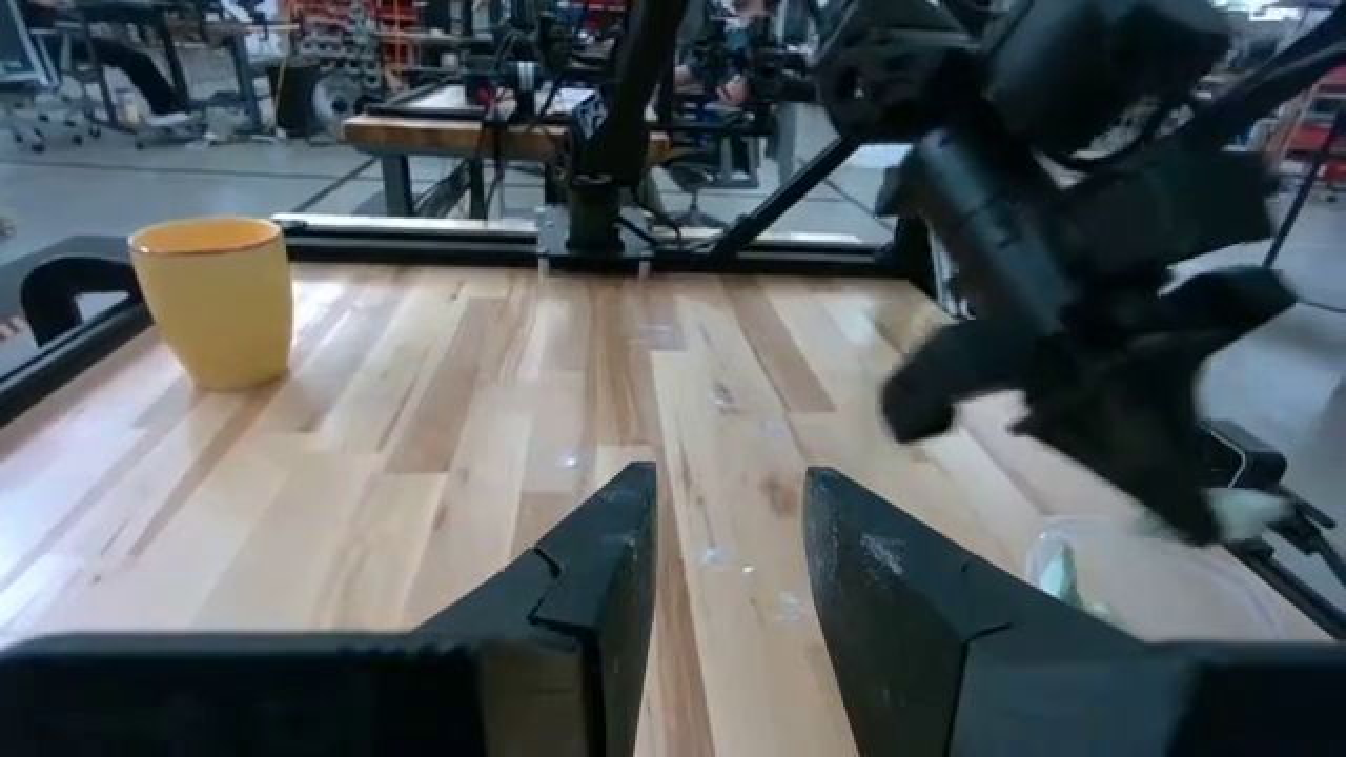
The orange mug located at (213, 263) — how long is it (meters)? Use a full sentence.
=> Measured along its longest side, the orange mug located at (213, 263) is about 0.121 meters.
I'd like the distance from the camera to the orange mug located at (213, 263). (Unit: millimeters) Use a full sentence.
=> The orange mug located at (213, 263) is at a depth of 423 millimeters.
